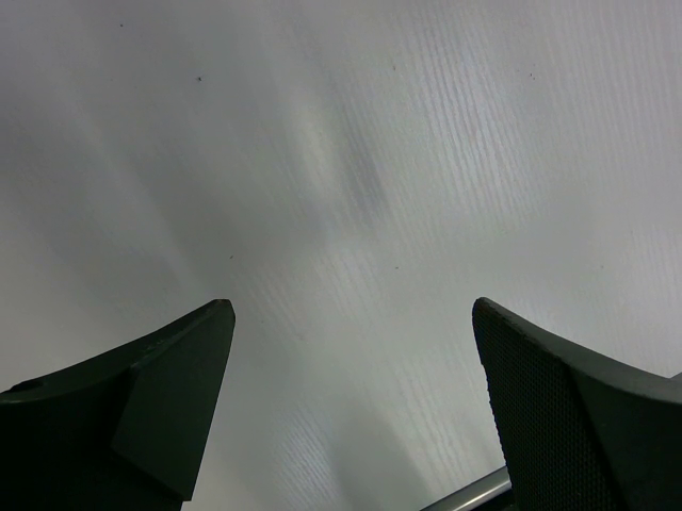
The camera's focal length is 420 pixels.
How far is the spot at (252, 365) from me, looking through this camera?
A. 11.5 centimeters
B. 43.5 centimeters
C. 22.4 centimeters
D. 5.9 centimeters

C

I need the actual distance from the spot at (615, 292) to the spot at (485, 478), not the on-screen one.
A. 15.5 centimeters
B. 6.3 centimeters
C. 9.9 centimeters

A

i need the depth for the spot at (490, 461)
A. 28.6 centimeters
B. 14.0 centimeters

A

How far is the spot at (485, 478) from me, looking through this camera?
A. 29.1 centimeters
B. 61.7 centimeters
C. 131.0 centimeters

A

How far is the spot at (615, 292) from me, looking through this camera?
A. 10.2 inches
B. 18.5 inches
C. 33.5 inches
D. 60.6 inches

A

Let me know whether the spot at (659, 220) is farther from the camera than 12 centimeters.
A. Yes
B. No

A

